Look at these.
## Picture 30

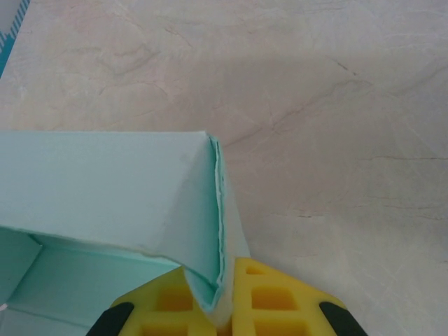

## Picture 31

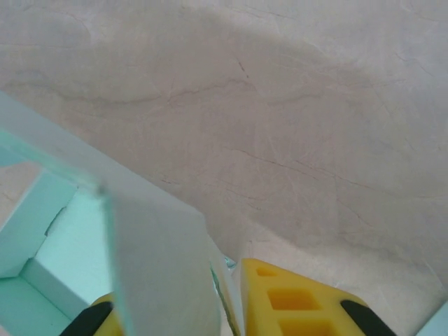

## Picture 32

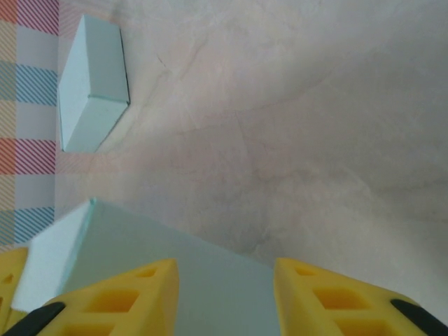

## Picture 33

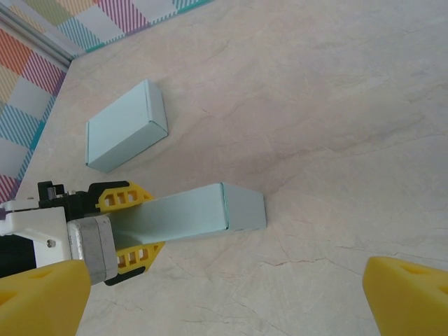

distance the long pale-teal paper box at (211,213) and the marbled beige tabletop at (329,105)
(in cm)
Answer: 20.5
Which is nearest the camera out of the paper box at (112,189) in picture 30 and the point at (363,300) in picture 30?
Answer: paper box at (112,189) in picture 30
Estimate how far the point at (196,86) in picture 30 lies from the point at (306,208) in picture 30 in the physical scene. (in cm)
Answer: 15.0
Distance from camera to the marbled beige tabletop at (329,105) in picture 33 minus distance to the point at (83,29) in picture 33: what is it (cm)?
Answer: -38.0
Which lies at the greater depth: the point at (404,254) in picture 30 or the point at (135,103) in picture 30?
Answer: point at (135,103) in picture 30
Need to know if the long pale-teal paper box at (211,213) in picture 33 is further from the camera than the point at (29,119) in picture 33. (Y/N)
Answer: N
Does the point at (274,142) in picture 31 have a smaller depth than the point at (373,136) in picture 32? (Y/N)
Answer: N
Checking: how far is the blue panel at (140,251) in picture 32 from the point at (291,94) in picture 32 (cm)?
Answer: 10.3
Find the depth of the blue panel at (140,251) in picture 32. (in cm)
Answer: 10.0
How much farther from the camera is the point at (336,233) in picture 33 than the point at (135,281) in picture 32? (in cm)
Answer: 20.0
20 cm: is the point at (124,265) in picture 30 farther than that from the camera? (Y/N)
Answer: N
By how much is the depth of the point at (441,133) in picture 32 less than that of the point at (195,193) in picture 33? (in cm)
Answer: 14.5
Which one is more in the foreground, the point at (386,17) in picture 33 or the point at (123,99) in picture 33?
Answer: point at (386,17) in picture 33
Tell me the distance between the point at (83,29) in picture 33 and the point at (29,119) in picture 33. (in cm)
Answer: 28.3
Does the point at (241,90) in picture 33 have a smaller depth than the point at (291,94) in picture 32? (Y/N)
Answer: N
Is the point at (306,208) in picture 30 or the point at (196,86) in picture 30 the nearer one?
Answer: point at (306,208) in picture 30
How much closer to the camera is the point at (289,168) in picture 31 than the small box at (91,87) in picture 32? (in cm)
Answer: 6.9
